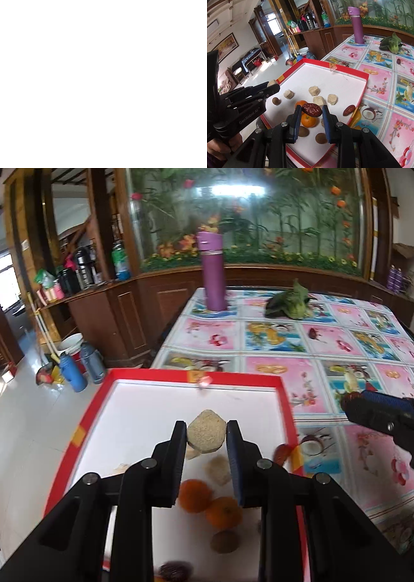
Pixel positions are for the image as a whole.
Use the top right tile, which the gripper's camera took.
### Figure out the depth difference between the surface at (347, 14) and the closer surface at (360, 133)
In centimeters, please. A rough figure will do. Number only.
87

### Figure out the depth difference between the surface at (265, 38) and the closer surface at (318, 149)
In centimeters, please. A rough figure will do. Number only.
319

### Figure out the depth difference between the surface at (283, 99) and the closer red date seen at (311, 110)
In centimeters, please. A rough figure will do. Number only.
15

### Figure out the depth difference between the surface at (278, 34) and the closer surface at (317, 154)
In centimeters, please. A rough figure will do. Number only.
409

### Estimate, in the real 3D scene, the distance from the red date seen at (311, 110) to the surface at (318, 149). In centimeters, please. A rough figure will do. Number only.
10

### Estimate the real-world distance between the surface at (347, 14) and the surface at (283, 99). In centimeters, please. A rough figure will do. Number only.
142

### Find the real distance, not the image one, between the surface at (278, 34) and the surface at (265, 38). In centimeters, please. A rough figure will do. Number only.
117

